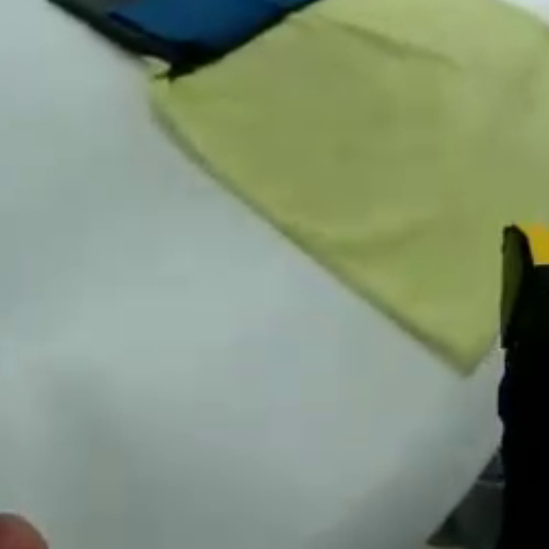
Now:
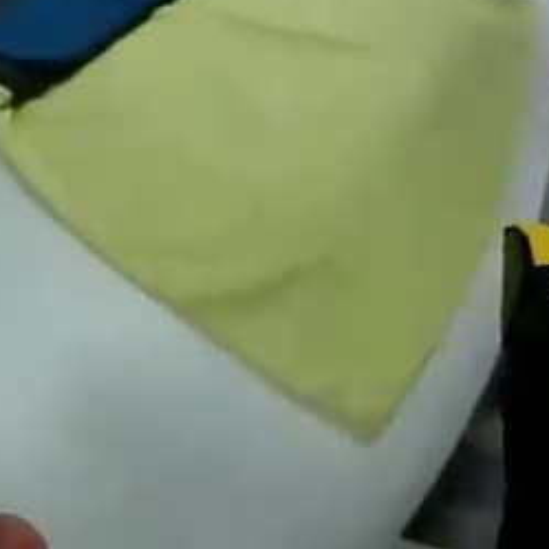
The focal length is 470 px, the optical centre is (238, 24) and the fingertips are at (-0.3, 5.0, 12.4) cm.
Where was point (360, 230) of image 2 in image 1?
[459, 208]
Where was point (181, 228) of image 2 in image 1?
[319, 190]
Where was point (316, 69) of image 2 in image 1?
[422, 78]
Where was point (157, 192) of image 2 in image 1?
[298, 160]
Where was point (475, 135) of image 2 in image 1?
[547, 149]
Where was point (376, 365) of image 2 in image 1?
[473, 313]
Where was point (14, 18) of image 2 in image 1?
[162, 6]
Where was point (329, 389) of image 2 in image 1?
[438, 326]
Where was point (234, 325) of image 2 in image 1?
[363, 271]
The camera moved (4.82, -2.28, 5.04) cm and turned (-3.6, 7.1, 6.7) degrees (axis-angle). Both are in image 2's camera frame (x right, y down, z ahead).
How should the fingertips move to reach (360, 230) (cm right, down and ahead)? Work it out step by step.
Same point in image 1: (459, 208)
Lens distortion: large, but it has little effect on this depth
Without the rotation = (459, 208) rotated by (3.6, -7.1, -6.7) degrees = (405, 145)
Shift in y = 145 - 230 = -85 px
Pixels from centre = 145 - 24 = 121 px
Depth = (focal length * move down - pixels from centre * move ahead) / shift = (470 * (-2.28) - 121 * 5.04) / (-85) = (-1071.6 - 609.84) / (-85) = -1681.44 / (-85) = 19.8 cm
Right of the camera ≈ 5.7 cm
Down from the camera ≈ 9.6 cm
Offset = (right, down, depth) - fingertips = (5.7, 9.6, 19.8) - (-0.3, 5.0, 12.4) = (6.0, 4.6, 7.4) cm
If I closed now, would that point be between the fingertips? no
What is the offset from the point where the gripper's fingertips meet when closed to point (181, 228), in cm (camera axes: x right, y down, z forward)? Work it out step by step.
Same point in image 1: (319, 190)
Lens distortion: too large to triangulate
Depth ≈ 19.6 cm
Right of the camera ≈ -2.6 cm
Down from the camera ≈ 9.2 cm
Offset = (right, down, depth) - fingertips = (-2.6, 9.2, 19.6) - (-0.3, 5.0, 12.4) = (-2.3, 4.2, 7.2) cm
If I closed now, would that point be between the fingertips? no
